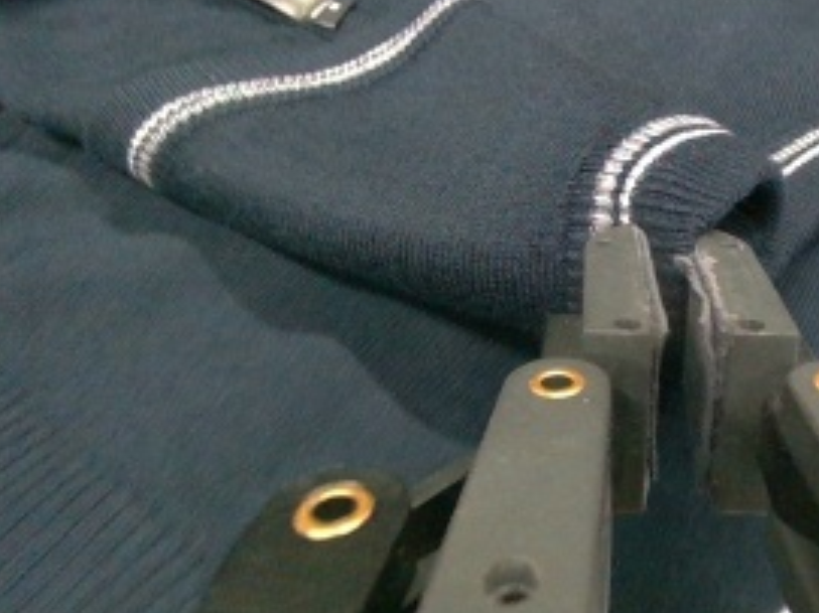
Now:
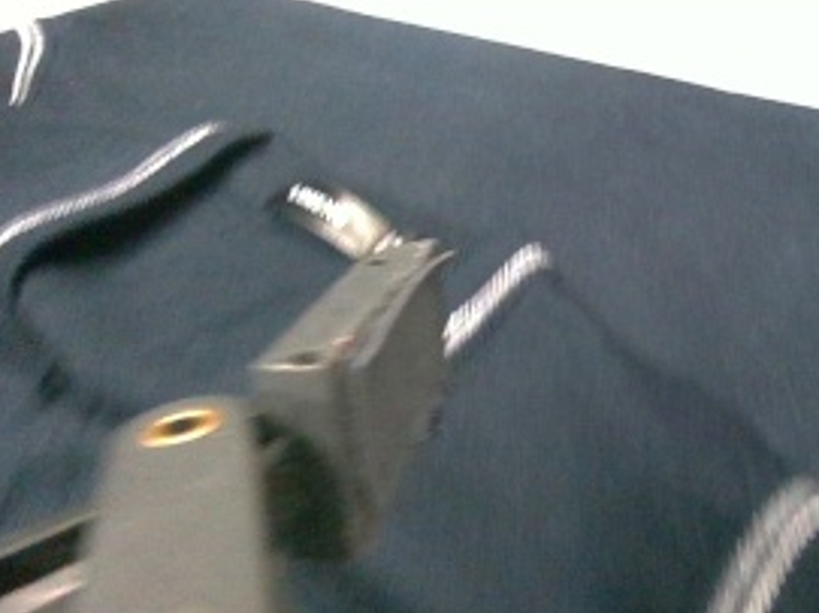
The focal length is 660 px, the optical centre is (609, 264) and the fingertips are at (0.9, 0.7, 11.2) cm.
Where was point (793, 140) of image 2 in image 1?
out of view
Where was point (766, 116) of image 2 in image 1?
out of view
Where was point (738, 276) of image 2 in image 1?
[671, 49]
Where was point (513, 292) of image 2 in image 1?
[445, 15]
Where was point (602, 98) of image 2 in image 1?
out of view
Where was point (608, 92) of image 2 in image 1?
out of view
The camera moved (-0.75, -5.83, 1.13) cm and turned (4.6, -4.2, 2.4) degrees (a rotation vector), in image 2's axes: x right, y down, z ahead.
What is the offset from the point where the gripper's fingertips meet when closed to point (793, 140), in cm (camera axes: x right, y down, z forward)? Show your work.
Match in image 1: out of view, so can't triangulate
Depth: about 23.7 cm
Right of the camera = (x - centre x) * depth / focal length = (793 - 609) * 23.7 / 660 = 6.6 cm
Down from the camera = (y - centre y) * depth / focal length = (140 - 264) * 23.7 / 660 = -4.5 cm
From the fingertips = (right, down, depth) - fingertips = (6.6, -4.5, 23.7) - (0.9, 0.7, 11.2) = (5.7, -5.2, 12.5) cm
Between the fingers? no
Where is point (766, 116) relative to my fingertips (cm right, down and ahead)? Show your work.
Match in image 1: out of view, so can't triangulate
Depth: about 24.8 cm
Right of the camera = (x - centre x) * depth / focal length = (766 - 609) * 24.8 / 660 = 5.9 cm
Down from the camera = (y - centre y) * depth / focal length = (116 - 264) * 24.8 / 660 = -5.6 cm
From the fingertips = (right, down, depth) - fingertips = (5.9, -5.6, 24.8) - (0.9, 0.7, 11.2) = (5.0, -6.3, 13.6) cm
Between the fingers? no
